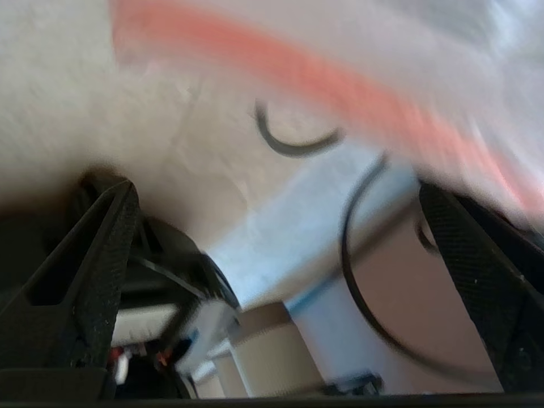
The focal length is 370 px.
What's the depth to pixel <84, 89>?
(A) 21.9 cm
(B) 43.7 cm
B
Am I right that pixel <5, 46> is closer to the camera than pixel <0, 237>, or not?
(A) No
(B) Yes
B
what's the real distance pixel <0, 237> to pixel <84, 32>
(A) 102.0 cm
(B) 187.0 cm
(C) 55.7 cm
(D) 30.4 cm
D
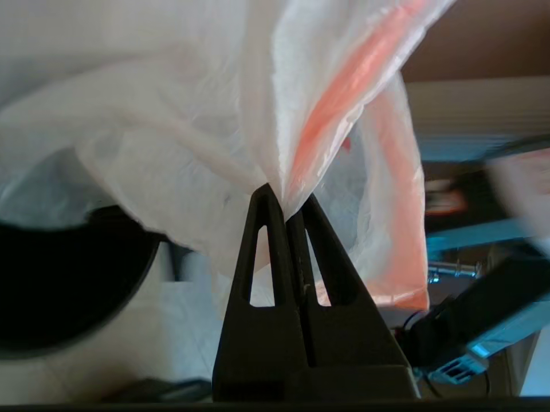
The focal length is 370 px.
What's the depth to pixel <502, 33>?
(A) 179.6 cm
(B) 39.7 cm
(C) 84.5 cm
C
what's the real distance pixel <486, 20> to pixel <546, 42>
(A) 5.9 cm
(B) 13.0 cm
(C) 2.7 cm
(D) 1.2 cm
B
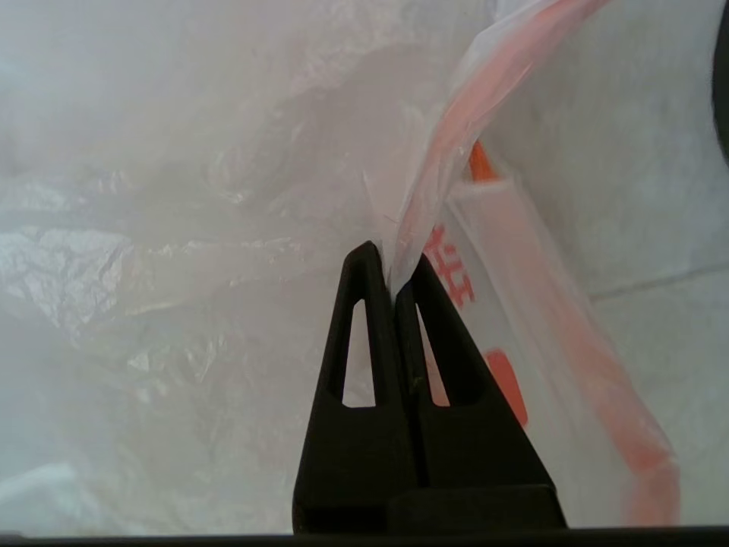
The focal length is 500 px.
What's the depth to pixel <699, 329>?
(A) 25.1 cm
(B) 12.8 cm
A
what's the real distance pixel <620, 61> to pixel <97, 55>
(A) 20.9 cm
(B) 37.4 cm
A
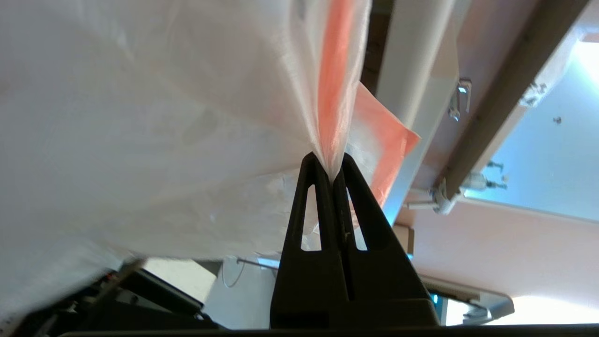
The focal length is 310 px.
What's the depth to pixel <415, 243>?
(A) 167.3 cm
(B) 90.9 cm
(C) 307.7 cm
A
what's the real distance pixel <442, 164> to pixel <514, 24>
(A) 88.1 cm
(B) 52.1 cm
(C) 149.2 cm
B
